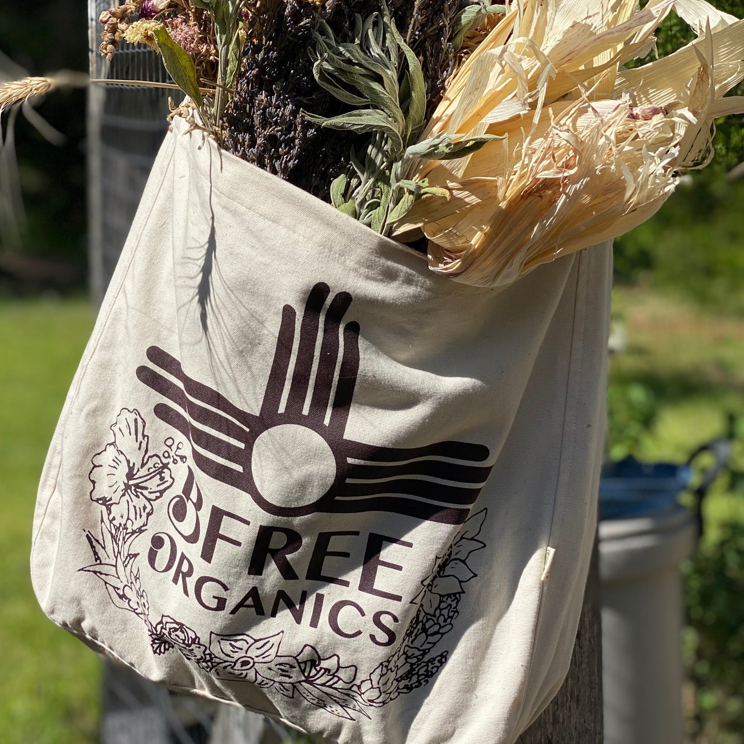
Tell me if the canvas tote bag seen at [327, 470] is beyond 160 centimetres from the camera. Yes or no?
no
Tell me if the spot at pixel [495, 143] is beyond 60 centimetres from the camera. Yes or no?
yes
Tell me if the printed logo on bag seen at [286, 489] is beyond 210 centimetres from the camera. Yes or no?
no
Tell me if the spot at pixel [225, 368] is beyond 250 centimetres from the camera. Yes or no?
no
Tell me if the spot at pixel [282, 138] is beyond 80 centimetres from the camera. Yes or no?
yes
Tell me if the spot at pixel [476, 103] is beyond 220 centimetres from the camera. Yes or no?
no
